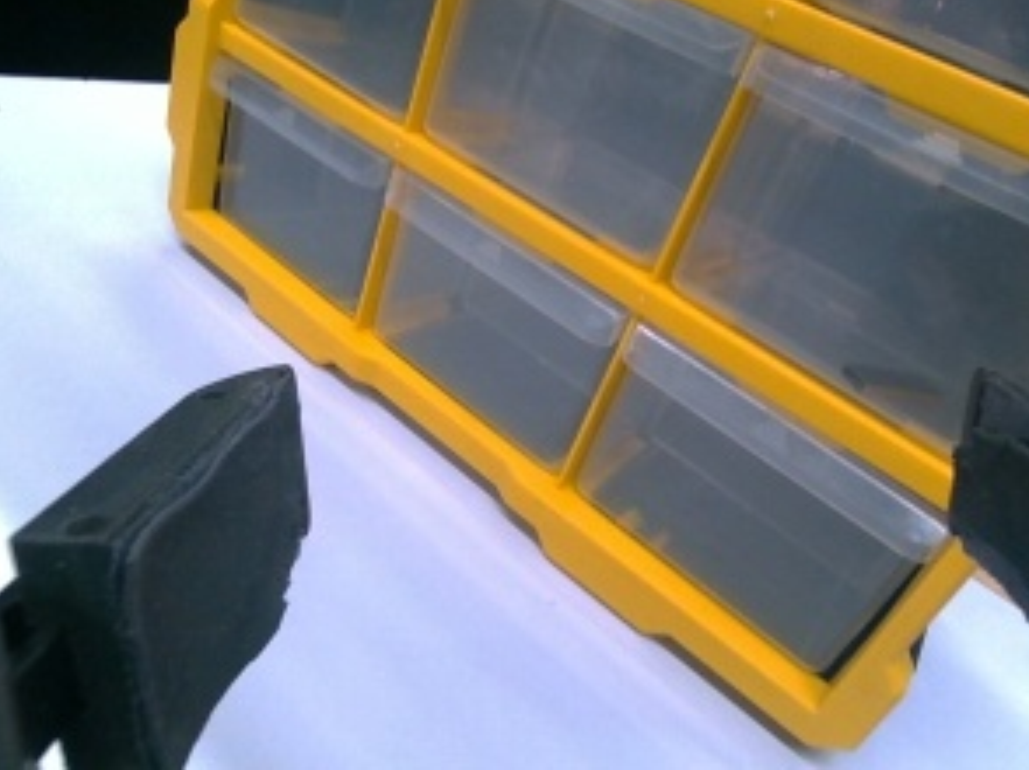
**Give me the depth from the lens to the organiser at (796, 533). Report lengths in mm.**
251 mm

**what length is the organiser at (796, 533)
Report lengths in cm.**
11.0 cm

